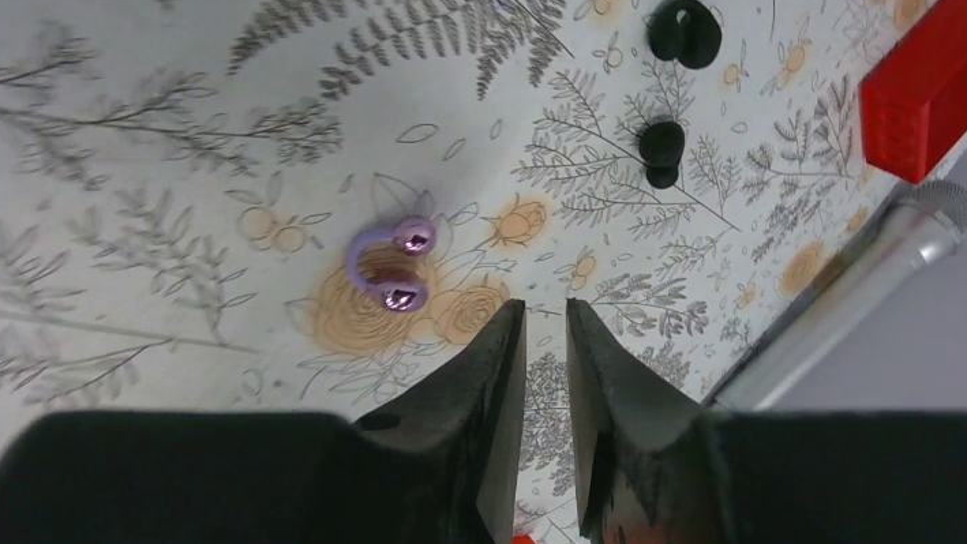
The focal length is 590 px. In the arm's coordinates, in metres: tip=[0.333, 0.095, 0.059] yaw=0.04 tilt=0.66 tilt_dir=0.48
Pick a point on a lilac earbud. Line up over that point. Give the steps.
Lilac earbud: pixel (396, 288)
Going straight down, the gripper lands at: (443, 214)
Gap right in the picture ~ -0.021 m
Gap up in the picture ~ -0.019 m
Picture right, in the arm's axes = (cos(yaw), sin(yaw)) = (cos(0.04), sin(0.04)) = (0.999, 0.040)
Picture up, in the arm's axes = (-sin(yaw), cos(yaw)) = (-0.040, 0.999)
Move = gap right * picture right + gap up * picture up = -0.021 * (0.999, 0.040) + (-0.019) * (-0.040, 0.999) = (-0.020, -0.020) m
New position = tip + move = (0.333, 0.095) + (-0.020, -0.020) = (0.313, 0.075) m
Distance to move = sqrt((-0.020)**2 + (-0.020)**2) = 0.028 m
Lined up to begin with (within 0.02 m)? 0.028 >= 0.02, so no
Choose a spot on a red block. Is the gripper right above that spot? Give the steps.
Red block: pixel (954, 63)
Going straight down, the gripper lands at: (443, 214)
Gap right in the picture ~ 0.258 m
Gap up in the picture ~ 0.007 m
Picture right, in the arm's axes = (cos(yaw), sin(yaw)) = (cos(0.04), sin(0.04)) = (0.999, 0.040)
Picture up, in the arm's axes = (-sin(yaw), cos(yaw)) = (-0.040, 0.999)
Move = gap right * picture right + gap up * picture up = 0.258 * (0.999, 0.040) + 0.007 * (-0.040, 0.999) = (0.257, 0.017) m
New position = tip + move = (0.333, 0.095) + (0.257, 0.017) = (0.590, 0.112) m
Distance to move = sqrt(0.257**2 + 0.017**2) = 0.258 m
Lined up (within 0.02 m)? 0.258 >= 0.02, so no
